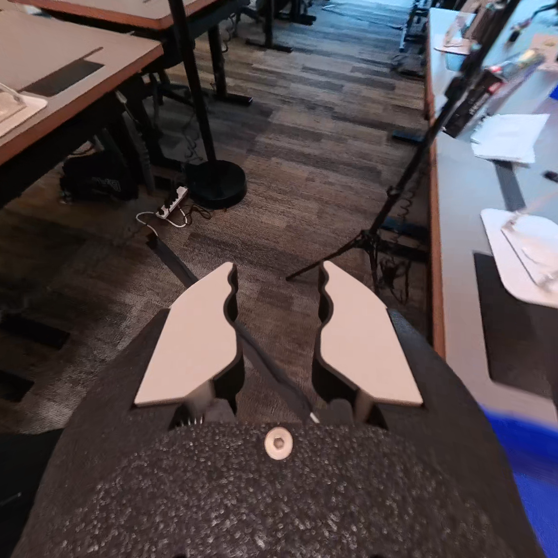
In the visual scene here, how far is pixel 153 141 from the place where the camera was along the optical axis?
149.1 centimetres

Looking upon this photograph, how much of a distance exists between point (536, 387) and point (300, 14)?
4.746 m

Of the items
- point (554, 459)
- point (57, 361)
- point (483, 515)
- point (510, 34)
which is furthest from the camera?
point (510, 34)

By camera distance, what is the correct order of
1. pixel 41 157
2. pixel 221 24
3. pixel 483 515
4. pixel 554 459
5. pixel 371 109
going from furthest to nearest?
pixel 221 24, pixel 371 109, pixel 41 157, pixel 554 459, pixel 483 515

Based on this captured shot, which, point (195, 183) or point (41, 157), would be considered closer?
point (41, 157)

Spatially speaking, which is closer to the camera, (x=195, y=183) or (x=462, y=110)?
(x=462, y=110)

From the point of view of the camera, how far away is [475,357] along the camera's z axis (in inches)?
14.56

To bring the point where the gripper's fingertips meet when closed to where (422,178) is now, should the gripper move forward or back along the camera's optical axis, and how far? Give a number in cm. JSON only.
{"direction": "forward", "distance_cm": 157.0}

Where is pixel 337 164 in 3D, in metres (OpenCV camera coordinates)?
(0.433, -0.854, 1.740)

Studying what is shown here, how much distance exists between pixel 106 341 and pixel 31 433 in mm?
370

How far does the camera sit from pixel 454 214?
52.6cm

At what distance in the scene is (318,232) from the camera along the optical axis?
4.610 ft

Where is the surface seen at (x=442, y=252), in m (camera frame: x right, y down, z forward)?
(0.328, -0.054, 0.471)

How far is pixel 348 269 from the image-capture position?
1.289 m

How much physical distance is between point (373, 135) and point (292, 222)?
121.1cm

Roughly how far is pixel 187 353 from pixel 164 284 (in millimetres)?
1242

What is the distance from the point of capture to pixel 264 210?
147.0cm

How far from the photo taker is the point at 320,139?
6.174 ft

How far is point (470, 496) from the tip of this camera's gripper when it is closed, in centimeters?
11.7

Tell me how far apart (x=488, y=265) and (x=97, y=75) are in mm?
1256

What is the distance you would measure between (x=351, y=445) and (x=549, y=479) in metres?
0.471

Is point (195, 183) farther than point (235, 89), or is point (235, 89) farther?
point (235, 89)

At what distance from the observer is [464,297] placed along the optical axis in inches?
16.65

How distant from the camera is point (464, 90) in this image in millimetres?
497

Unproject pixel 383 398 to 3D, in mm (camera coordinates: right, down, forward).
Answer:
(28, 31, 62)

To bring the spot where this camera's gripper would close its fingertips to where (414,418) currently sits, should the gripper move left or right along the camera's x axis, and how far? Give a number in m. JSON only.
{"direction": "right", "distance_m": 0.033}

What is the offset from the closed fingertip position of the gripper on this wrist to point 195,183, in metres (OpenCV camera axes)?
(-0.517, -0.584, 1.304)
